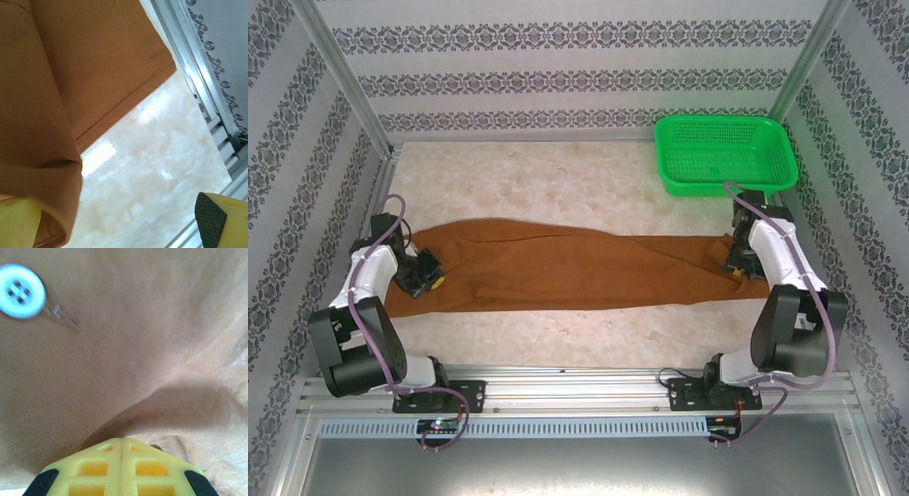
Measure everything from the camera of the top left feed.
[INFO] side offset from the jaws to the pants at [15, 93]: left: 7.1 centimeters
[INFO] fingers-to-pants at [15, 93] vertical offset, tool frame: up: 3.3 centimeters
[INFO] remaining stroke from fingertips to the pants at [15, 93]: 6.6 centimeters
